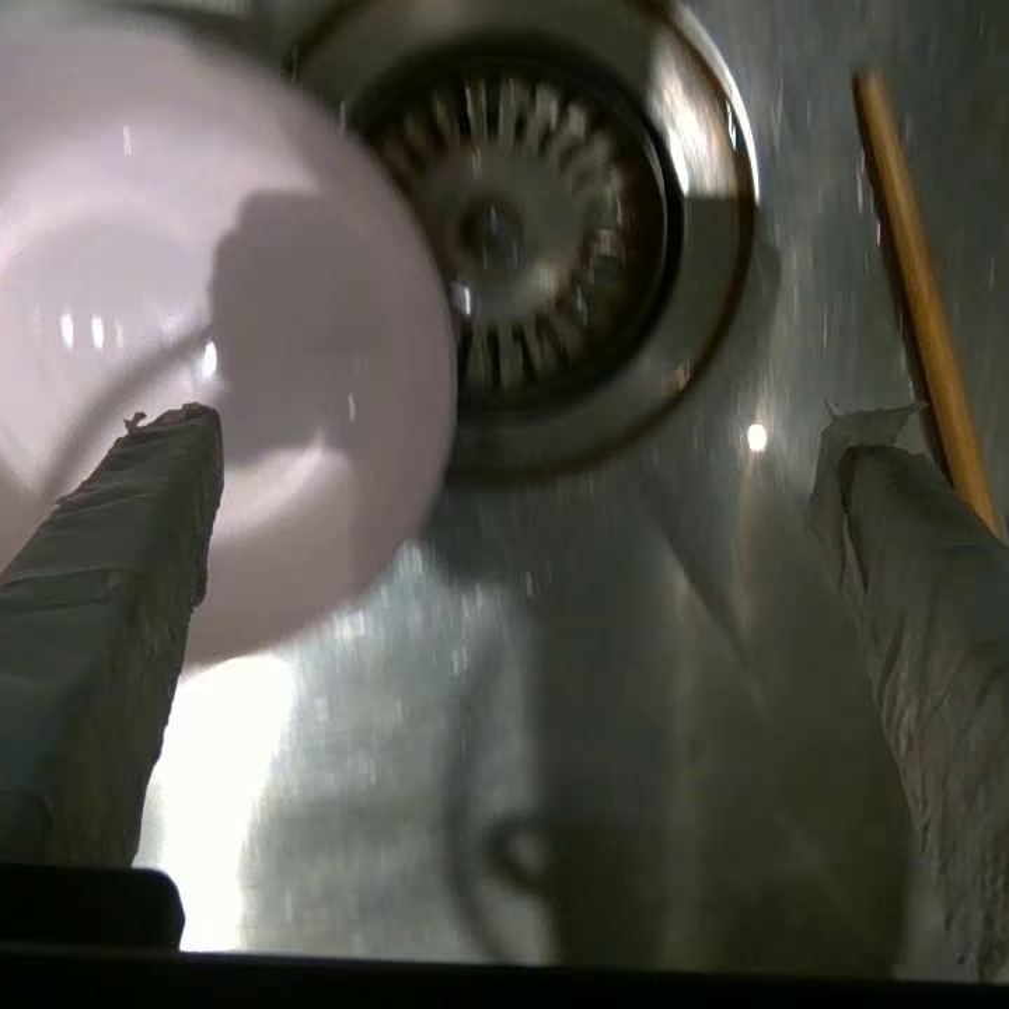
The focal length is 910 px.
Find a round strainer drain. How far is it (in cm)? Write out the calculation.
Location: (515, 149)
Opposite edges: (433, 251), (661, 164)
Span in the image = √((661 − 433)² + (251 − 164)²) = 244 px
Actual span ≈ 5.8 cm
Distance from the camera = focal length × actual span ÷ span in the image = 910 × 5.8 ÷ 244 = 21.6 cm
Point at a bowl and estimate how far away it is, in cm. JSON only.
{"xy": [97, 236], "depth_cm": 21.0}
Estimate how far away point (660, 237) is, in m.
0.219
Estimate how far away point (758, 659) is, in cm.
25.0
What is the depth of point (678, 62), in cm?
20.9
